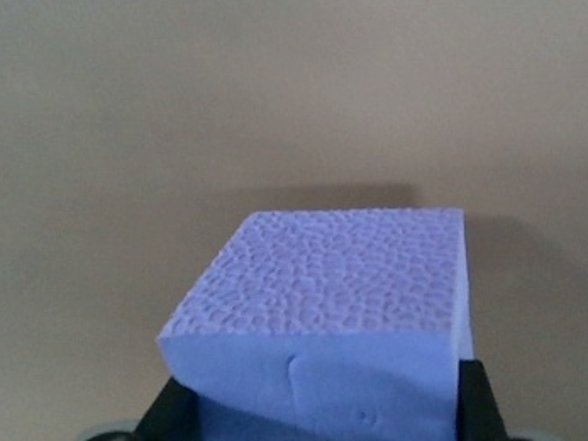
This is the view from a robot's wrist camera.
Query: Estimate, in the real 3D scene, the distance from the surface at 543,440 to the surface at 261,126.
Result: approx. 139 millimetres
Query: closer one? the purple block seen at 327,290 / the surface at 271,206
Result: the purple block seen at 327,290
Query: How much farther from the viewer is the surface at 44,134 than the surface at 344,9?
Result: approx. 34 millimetres
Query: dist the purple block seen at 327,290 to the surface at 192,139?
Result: approx. 85 millimetres
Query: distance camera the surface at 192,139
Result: approx. 203 millimetres
